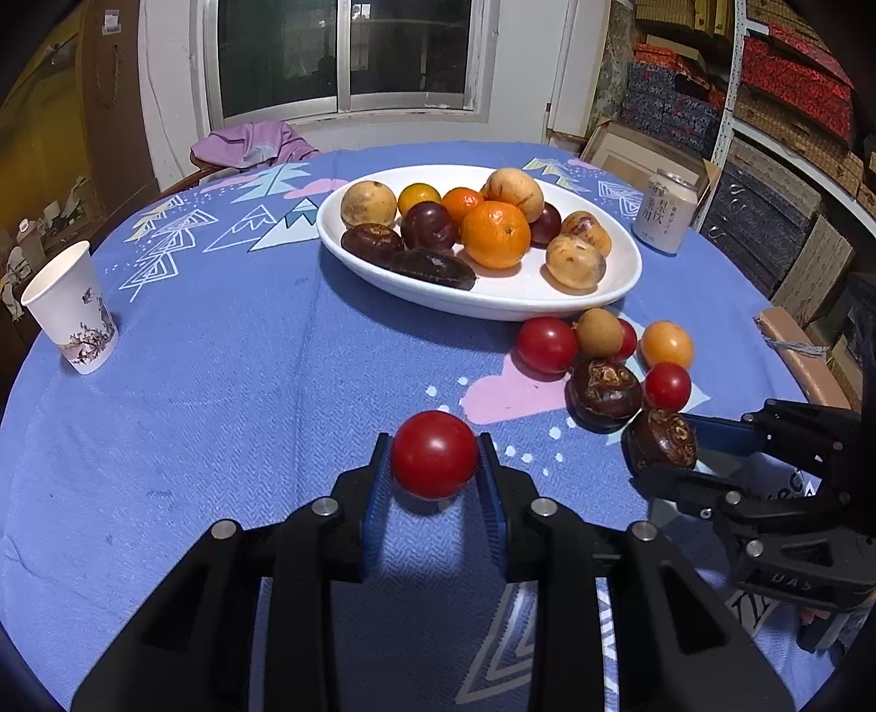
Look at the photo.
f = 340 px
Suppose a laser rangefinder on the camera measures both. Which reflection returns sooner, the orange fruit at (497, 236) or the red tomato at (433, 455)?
the red tomato
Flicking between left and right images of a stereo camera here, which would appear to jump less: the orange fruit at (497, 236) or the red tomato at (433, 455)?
the orange fruit
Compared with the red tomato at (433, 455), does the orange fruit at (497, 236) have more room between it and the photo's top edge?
no
